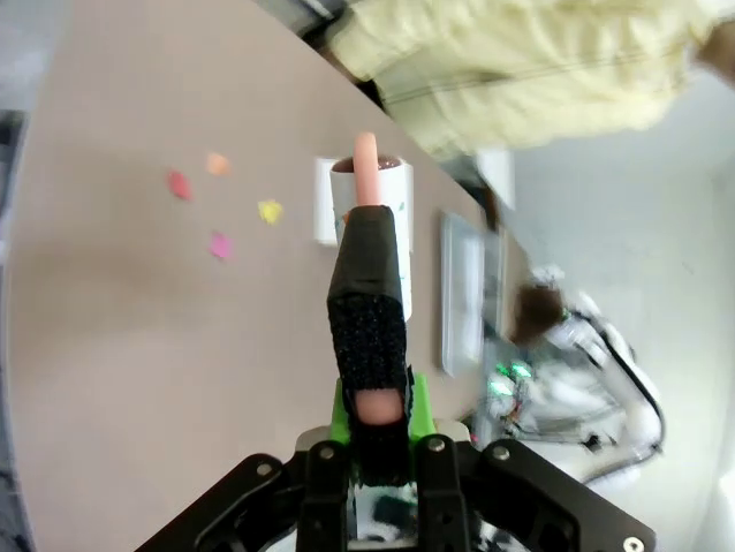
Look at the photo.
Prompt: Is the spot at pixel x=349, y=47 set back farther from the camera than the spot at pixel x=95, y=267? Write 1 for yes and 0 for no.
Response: 1

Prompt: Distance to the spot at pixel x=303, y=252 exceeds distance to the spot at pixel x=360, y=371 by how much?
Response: 0.371 m

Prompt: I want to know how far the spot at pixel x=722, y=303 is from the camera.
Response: 2.836 m

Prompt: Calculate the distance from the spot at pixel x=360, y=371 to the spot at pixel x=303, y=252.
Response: 0.382 m

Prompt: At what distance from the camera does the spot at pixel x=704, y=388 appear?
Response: 2.857 m

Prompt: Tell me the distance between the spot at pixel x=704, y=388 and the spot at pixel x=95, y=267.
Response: 4.339 m

